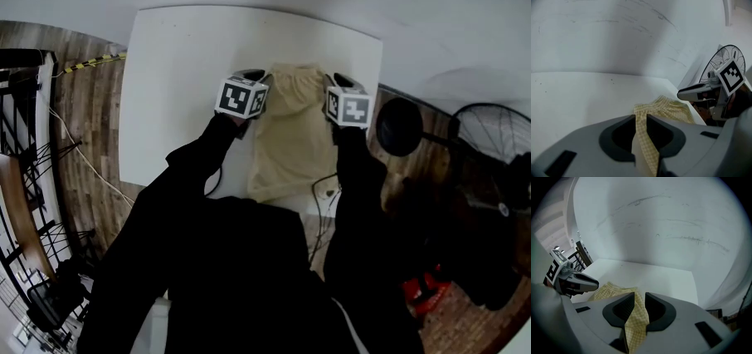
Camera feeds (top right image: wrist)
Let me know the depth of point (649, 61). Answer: It's 0.284 metres away.
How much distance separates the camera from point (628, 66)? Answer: 0.263 metres from the camera.
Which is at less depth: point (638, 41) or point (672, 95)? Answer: Point (638, 41) is closer to the camera.
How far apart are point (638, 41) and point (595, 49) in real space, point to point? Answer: About 0.157 metres apart.
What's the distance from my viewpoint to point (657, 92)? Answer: About 0.269 metres.
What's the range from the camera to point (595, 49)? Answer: About 0.161 metres from the camera.
